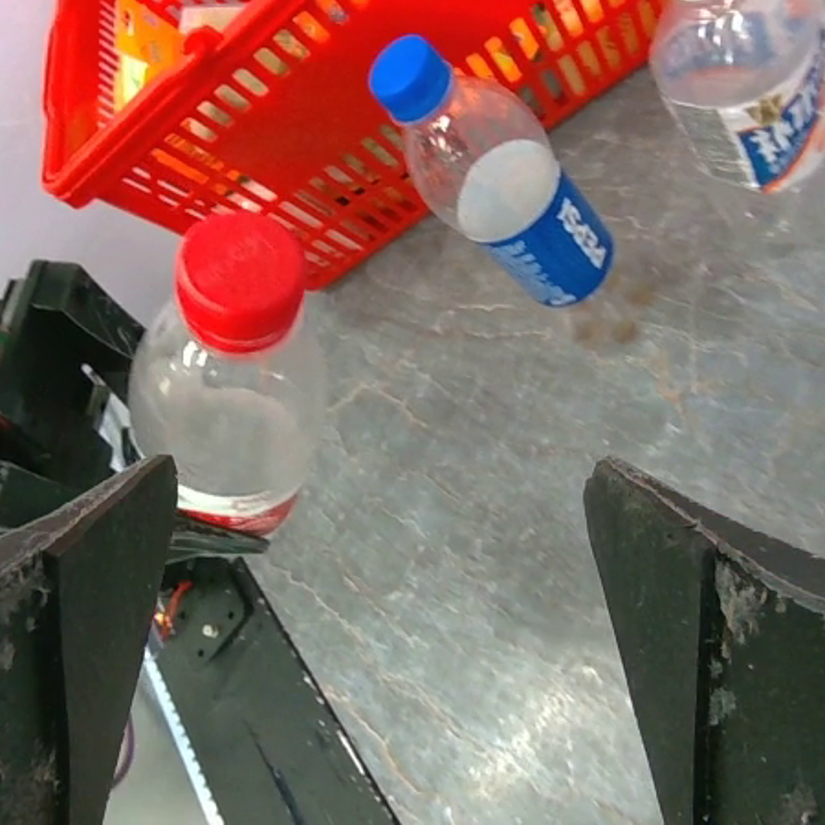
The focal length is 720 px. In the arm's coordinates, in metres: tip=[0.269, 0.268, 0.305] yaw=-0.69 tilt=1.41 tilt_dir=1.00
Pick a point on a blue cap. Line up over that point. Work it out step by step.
Blue cap: pixel (411, 77)
Where the gripper would land: (719, 638)
Error right in the picture: about -0.019 m
Error up in the picture: about 0.183 m
Picture right, in the arm's axes = (cos(yaw), sin(yaw)) = (cos(-0.69), sin(-0.69)) = (0.771, -0.637)
Picture up, in the arm's axes = (-sin(yaw), cos(yaw)) = (0.637, 0.771)
Move = error right * picture right + error up * picture up = -0.019 * (0.771, -0.637) + 0.183 * (0.637, 0.771) = (0.102, 0.153) m
Target = tip + move = (0.269, 0.268) + (0.102, 0.153) = (0.371, 0.421) m
Distance to move = sqrt(0.102^2 + 0.153^2) = 0.184 m
Lined up before the move (within 0.02 m)? 0.184 >= 0.02, so no
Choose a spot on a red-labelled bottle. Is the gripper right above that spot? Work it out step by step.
Red-labelled bottle: pixel (228, 395)
Where the gripper would land: (719, 638)
Error right in the picture: about -0.065 m
Error up in the picture: about 0.044 m
Picture right, in the arm's axes = (cos(yaw), sin(yaw)) = (cos(-0.69), sin(-0.69)) = (0.771, -0.637)
Picture up, in the arm's axes = (-sin(yaw), cos(yaw)) = (0.637, 0.771)
Move = error right * picture right + error up * picture up = -0.065 * (0.771, -0.637) + 0.044 * (0.637, 0.771) = (-0.022, 0.075) m
Target = tip + move = (0.269, 0.268) + (-0.022, 0.075) = (0.247, 0.343) m
Distance to move = sqrt((-0.022)^2 + 0.075^2) = 0.078 m
Lined up (within 0.02 m)? 0.078 >= 0.02, so no
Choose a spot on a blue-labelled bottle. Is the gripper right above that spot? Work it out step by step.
Blue-labelled bottle: pixel (484, 165)
Where the gripper would land: (719, 638)
Error right in the picture: about -0.015 m
Error up in the picture: about 0.177 m
Picture right, in the arm's axes = (cos(yaw), sin(yaw)) = (cos(-0.69), sin(-0.69)) = (0.771, -0.637)
Picture up, in the arm's axes = (-sin(yaw), cos(yaw)) = (0.637, 0.771)
Move = error right * picture right + error up * picture up = -0.015 * (0.771, -0.637) + 0.177 * (0.637, 0.771) = (0.101, 0.146) m
Target = tip + move = (0.269, 0.268) + (0.101, 0.146) = (0.370, 0.414) m
Distance to move = sqrt(0.101^2 + 0.146^2) = 0.178 m
Lined up (within 0.02 m)? 0.178 >= 0.02, so no
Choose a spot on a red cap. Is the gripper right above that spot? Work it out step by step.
Red cap: pixel (239, 264)
Where the gripper would land: (719, 638)
Error right in the picture: about -0.026 m
Error up in the picture: about 0.051 m
Picture right, in the arm's axes = (cos(yaw), sin(yaw)) = (cos(-0.69), sin(-0.69)) = (0.771, -0.637)
Picture up, in the arm's axes = (-sin(yaw), cos(yaw)) = (0.637, 0.771)
Move = error right * picture right + error up * picture up = -0.026 * (0.771, -0.637) + 0.051 * (0.637, 0.771) = (0.012, 0.056) m
Target = tip + move = (0.269, 0.268) + (0.012, 0.056) = (0.281, 0.324) m
Distance to move = sqrt(0.012^2 + 0.056^2) = 0.057 m
Lined up (within 0.02 m)? 0.057 >= 0.02, so no
